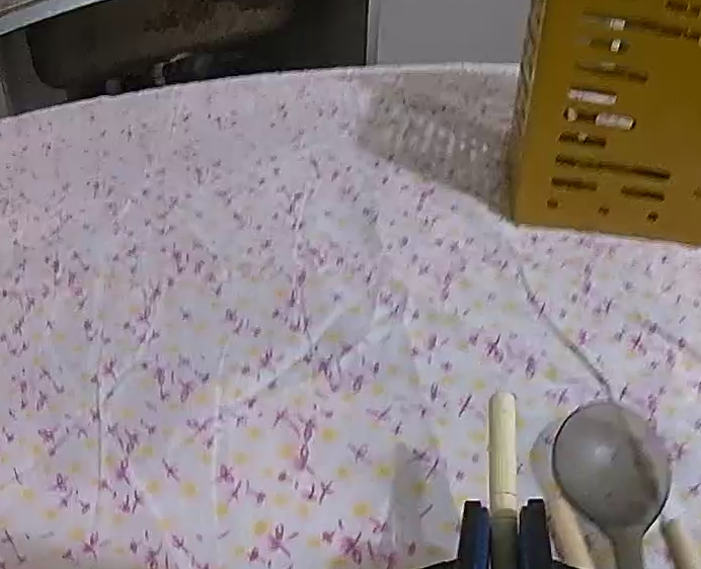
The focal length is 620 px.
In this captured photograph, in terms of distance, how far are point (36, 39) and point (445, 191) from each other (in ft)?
2.618

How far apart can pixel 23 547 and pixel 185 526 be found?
5.3cm

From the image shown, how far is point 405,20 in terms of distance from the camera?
100.4 cm

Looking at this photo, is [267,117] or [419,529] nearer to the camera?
[419,529]

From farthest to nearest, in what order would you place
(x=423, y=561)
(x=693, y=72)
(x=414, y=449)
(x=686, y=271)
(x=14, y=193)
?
(x=14, y=193)
(x=686, y=271)
(x=693, y=72)
(x=414, y=449)
(x=423, y=561)

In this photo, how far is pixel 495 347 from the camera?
8.00 inches

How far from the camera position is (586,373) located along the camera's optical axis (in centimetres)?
19.4

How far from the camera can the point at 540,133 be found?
237mm

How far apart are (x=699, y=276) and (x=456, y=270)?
0.102 metres

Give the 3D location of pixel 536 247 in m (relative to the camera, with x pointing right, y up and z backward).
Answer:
(0.074, 0.016, -0.245)

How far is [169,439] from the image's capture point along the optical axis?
0.182 m

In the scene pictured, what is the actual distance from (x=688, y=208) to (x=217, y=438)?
20.8cm

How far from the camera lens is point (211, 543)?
0.510ft

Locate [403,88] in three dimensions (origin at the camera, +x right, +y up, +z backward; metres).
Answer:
(0.028, 0.119, -0.367)

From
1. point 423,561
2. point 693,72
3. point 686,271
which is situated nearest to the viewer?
point 423,561

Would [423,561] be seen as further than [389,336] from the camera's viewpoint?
No

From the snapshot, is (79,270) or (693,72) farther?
(79,270)

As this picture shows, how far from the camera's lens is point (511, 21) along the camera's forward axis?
114.0 centimetres

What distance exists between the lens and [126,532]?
15.8 centimetres

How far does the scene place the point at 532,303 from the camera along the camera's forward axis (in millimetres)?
220

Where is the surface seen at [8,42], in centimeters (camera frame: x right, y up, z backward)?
(-45.3, 31.5, -67.5)

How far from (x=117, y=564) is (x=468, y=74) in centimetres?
34.4

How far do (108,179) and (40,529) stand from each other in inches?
7.47
